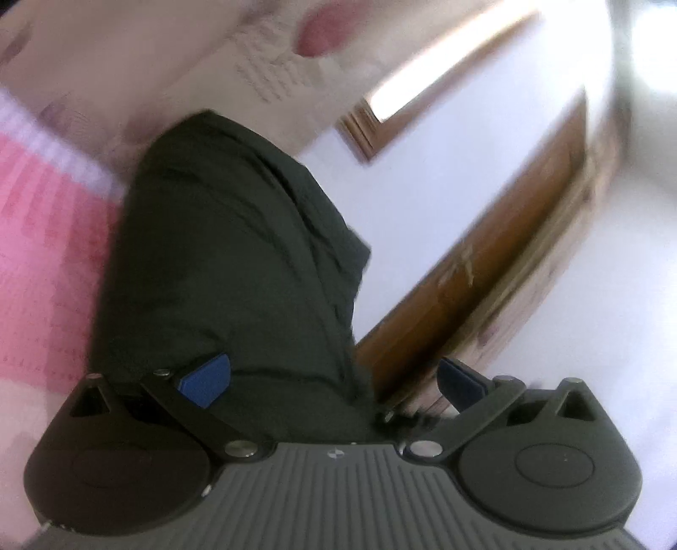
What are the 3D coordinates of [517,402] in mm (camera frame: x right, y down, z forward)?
(53, 36, 75)

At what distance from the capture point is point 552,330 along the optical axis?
1293 millimetres

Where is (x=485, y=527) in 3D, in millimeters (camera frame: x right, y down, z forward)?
(25, 41, 35)

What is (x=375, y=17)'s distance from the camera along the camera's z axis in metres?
0.364

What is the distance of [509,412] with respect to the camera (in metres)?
0.073

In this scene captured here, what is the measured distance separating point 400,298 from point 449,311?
0.338 m

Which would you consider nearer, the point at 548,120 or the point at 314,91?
the point at 314,91

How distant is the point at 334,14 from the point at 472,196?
696mm

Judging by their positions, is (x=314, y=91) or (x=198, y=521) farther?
(x=314, y=91)

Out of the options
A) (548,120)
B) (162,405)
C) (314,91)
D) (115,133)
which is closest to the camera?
(162,405)

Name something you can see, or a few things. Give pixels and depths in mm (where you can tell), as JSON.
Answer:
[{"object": "white wall", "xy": [423, 177], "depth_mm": 729}, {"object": "pink bedspread", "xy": [47, 262]}, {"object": "large dark padded garment", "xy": [228, 254]}]

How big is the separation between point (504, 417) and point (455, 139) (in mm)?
791

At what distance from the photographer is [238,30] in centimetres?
33.1

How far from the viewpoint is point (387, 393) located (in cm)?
131.9

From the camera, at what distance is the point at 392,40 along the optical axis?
423 mm

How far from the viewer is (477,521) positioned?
37 mm

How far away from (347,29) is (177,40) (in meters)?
0.249

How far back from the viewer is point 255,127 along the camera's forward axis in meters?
0.425
